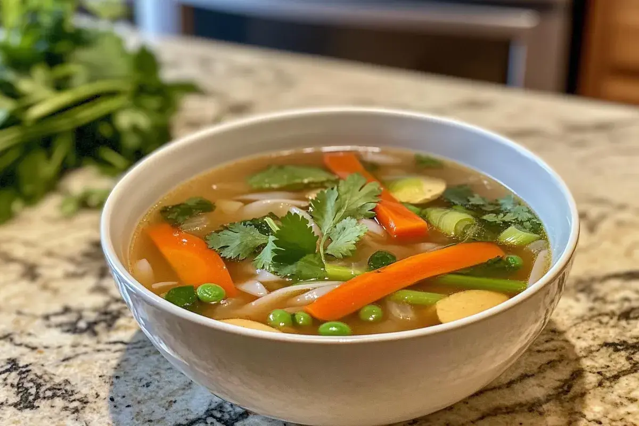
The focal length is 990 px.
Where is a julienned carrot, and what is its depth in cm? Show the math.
Position in the image: (400, 277)
Edge pixels: (306, 310), (496, 244)
Size in the image = sqrt((496 - 306)^2 + (310 - 244)^2) = 201 px
Physical size ≈ 6.5 cm
Distance from the camera = focal length * physical size / size in the image = 990 * 6.5 / 201 = 32.0 cm
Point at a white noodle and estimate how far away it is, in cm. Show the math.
Position in the image: (285, 294)
Edge pixels: (242, 309), (340, 281)
Size in the image = sqrt((340 - 242)^2 + (309 - 281)^2) = 102 px
Physical size ≈ 3.4 cm
Distance from the camera = focal length * physical size / size in the image = 990 * 3.4 / 102 = 33.0 cm
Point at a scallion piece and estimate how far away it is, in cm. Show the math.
Position in the image: (483, 284)
Edge pixels: (435, 279), (525, 287)
Size in the image = sqrt((525 - 435)^2 + (287 - 279)^2) = 90 px
Physical size ≈ 2.9 cm
Distance from the camera = focal length * physical size / size in the image = 990 * 2.9 / 90 = 31.9 cm
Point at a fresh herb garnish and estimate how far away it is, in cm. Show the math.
Position in the image: (291, 178)
Edge pixels: (248, 179), (336, 176)
Size in the image = sqrt((336 - 248)^2 + (179 - 176)^2) = 88 px
Physical size ≈ 3.6 cm
Distance from the camera = focal length * physical size / size in the image = 990 * 3.6 / 88 = 40.5 cm
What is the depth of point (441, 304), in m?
0.315
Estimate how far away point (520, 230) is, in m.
0.351
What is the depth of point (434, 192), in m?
0.387
